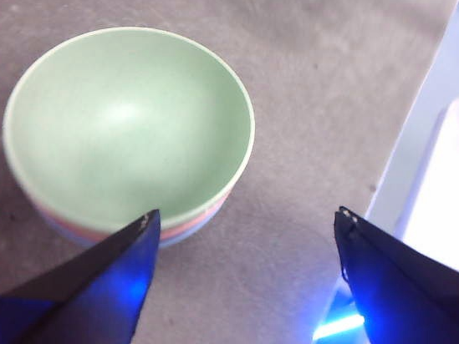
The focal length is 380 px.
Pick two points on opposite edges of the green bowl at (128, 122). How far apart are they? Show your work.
Physical size ~ 14.9 cm
Edges: (3, 138), (253, 120)
Apparent size = sqrt((253 - 3)**2 + (138 - 120)**2) = 251 px
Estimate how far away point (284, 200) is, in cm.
36.5
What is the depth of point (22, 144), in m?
0.23
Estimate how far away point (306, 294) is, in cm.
7.8
